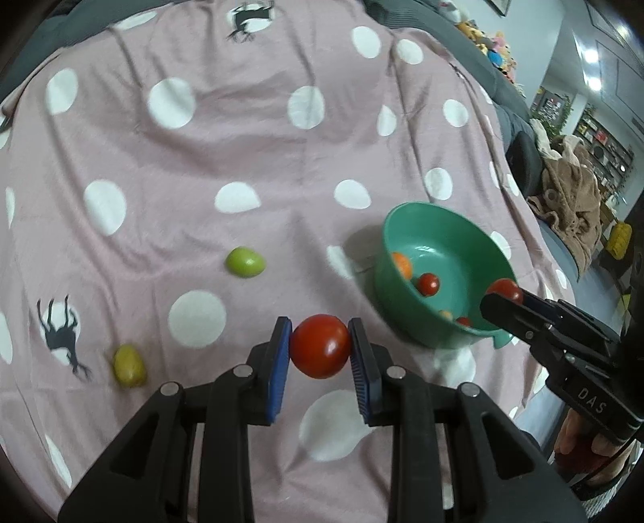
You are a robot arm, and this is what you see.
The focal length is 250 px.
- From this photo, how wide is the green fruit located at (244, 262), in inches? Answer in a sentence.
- For the green fruit located at (244, 262), the width is 1.7 inches.
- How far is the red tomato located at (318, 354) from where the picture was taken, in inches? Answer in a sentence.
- Measured from the camera, the red tomato located at (318, 354) is 3.9 inches away.
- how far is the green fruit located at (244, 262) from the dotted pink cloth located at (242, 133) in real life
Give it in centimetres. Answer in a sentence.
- A straight line from the dotted pink cloth located at (242, 133) to the green fruit located at (244, 262) would be 18.2 centimetres long.
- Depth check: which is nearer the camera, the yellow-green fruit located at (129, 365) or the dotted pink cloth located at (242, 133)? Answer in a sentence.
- In the depth comparison of the yellow-green fruit located at (129, 365) and the dotted pink cloth located at (242, 133), the closer one is the yellow-green fruit.
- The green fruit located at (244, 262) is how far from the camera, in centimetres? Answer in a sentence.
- The z-distance from the camera to the green fruit located at (244, 262) is 26.8 centimetres.
